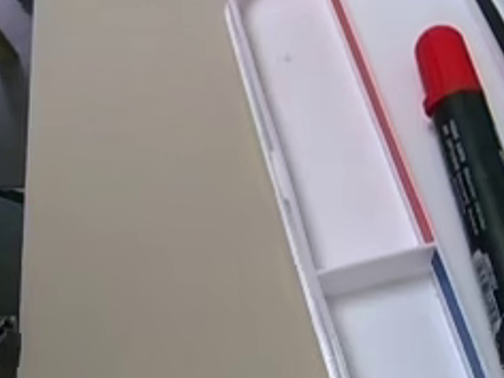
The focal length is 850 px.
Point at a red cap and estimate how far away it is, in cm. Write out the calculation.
Pixel: (445, 58)
Edges: (421, 74), (469, 57)
Span in pixels = sqrt((469 - 421)^2 + (74 - 57)^2) = 51 px
Actual span: about 1.6 cm
Depth = focal length * actual span / span in pixels = 850 * 1.6 / 51 = 26.7 cm
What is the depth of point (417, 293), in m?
0.243
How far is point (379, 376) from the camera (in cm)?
23.3
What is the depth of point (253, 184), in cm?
27.3
